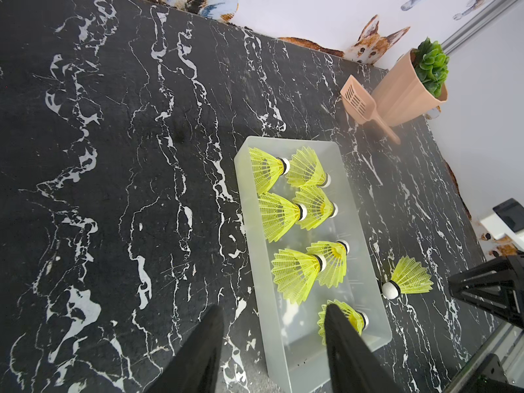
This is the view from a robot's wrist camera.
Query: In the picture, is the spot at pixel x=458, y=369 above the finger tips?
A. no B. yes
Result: A.
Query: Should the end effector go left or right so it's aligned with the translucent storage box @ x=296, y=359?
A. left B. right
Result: B.
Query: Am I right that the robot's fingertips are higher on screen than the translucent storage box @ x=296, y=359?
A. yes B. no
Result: A.
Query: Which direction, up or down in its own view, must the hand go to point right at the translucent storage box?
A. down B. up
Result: A.
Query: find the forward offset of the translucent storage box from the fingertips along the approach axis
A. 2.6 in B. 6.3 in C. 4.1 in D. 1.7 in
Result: C.
